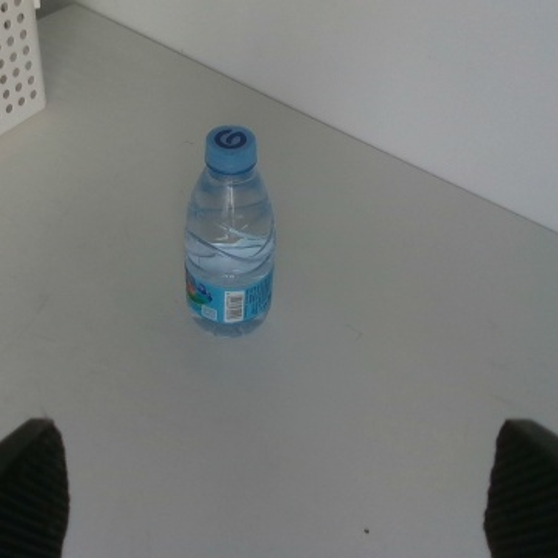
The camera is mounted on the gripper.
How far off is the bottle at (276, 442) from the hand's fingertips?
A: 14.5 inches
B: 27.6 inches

A

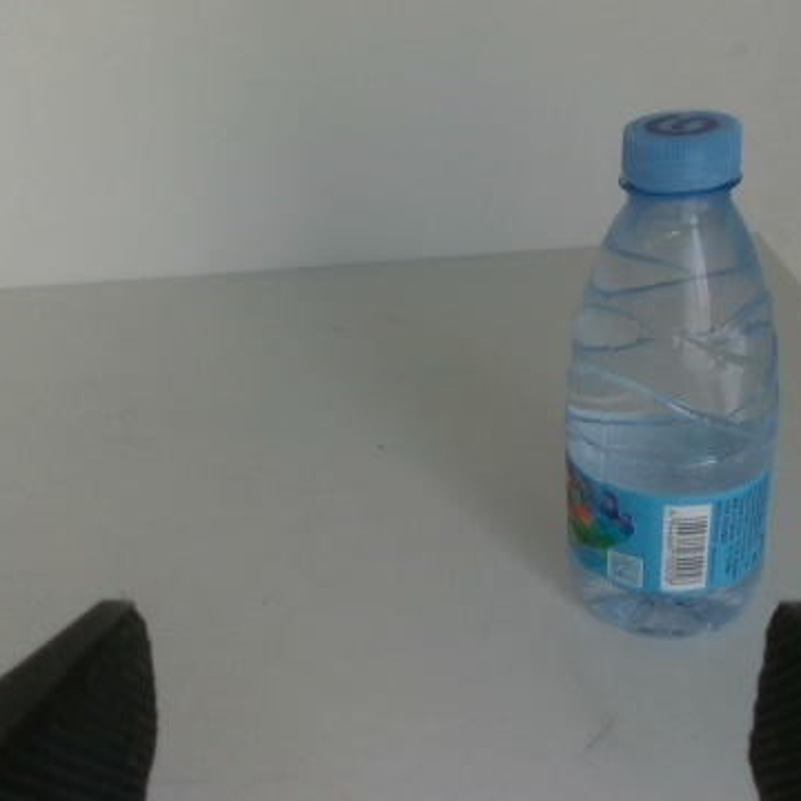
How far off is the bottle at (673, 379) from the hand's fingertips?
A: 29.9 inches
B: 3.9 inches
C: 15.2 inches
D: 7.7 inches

D

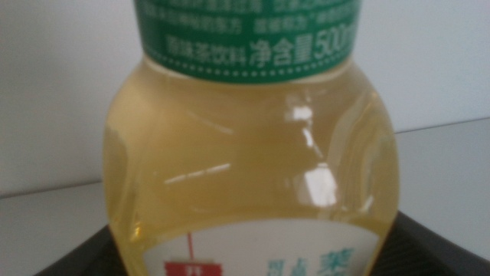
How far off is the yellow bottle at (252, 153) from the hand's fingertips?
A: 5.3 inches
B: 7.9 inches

A

